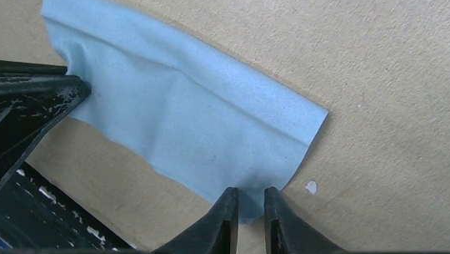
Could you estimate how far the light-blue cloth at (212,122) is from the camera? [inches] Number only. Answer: 5.9
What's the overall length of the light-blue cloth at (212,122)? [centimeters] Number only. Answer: 13.9
